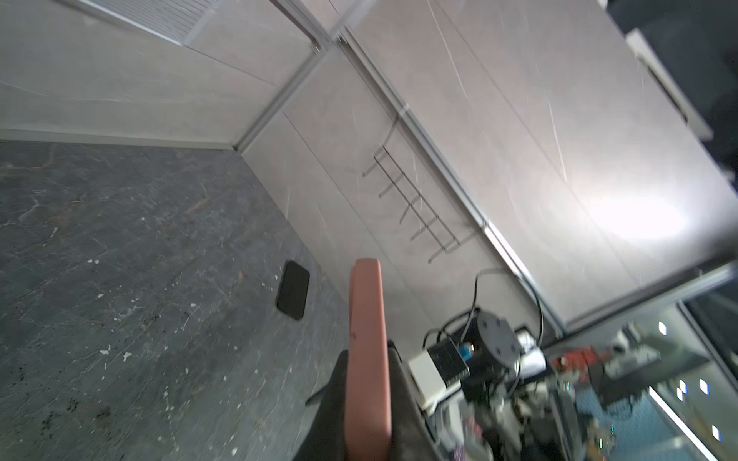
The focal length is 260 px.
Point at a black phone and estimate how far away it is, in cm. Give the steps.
Position in the image: (296, 276)
Endpoints: (288, 316), (297, 263)
Apparent size = √((297 − 288)² + (316 − 263)²) = 54 px
True size ≈ 14.5 cm
Distance from the camera = focal length × true size / apparent size = 260 × 14.5 / 54 = 69.8 cm
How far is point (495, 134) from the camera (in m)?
0.681
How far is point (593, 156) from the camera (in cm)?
63.4
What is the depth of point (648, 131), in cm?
59.7
